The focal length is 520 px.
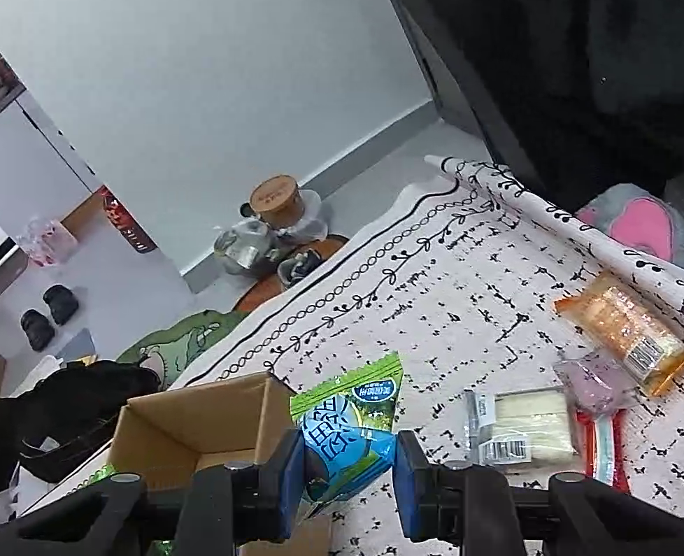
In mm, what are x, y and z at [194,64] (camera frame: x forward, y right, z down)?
(1202, -371, -540)

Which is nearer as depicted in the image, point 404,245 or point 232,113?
point 404,245

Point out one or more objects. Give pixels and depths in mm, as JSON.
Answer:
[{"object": "purple candy", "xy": [590, 384], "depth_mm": 287}, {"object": "orange cracker pack", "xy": [625, 331], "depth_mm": 300}, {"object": "pink plush", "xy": [643, 223], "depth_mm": 333}, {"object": "white wafer pack", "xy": [527, 426], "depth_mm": 299}, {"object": "red stick pack", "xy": [601, 447], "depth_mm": 271}, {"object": "cardboard box", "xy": [196, 422], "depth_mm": 390}]

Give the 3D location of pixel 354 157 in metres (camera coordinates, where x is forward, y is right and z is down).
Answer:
(1.503, 0.037, -0.354)

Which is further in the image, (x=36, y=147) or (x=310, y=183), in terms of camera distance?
(x=36, y=147)

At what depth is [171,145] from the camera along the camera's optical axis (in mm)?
1283

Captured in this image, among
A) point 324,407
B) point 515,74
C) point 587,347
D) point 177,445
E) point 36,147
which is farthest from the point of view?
point 36,147

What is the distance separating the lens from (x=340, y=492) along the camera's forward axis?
0.420 ft

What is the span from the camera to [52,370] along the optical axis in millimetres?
1551

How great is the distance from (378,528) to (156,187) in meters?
1.199

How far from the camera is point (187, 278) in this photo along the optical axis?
1.456 meters

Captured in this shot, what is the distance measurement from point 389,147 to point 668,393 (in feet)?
4.364

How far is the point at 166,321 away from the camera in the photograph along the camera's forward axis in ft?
4.812

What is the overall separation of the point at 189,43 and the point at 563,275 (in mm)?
1120

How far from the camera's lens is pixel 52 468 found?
961 millimetres

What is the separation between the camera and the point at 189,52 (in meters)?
1.179

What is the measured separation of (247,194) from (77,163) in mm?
1321

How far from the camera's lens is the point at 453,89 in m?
1.378
